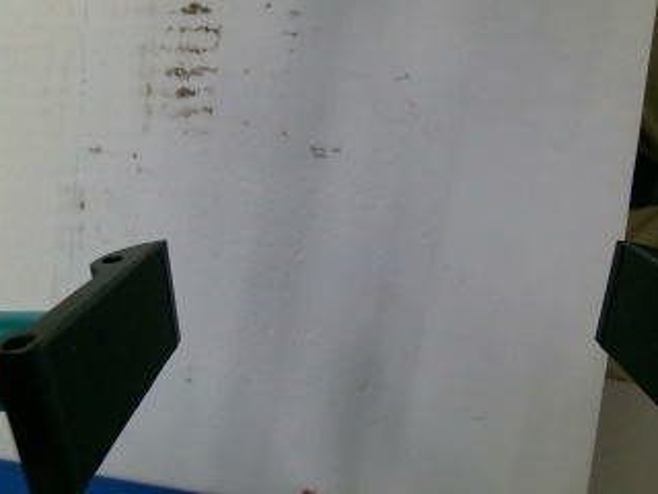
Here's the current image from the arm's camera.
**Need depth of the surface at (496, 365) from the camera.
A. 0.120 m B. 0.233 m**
B

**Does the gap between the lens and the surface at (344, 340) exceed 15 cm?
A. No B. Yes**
B

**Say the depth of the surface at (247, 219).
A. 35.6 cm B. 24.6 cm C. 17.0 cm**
B

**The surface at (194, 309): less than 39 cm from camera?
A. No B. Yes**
B

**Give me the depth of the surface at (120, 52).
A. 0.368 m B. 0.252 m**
B

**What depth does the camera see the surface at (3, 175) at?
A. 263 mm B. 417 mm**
A

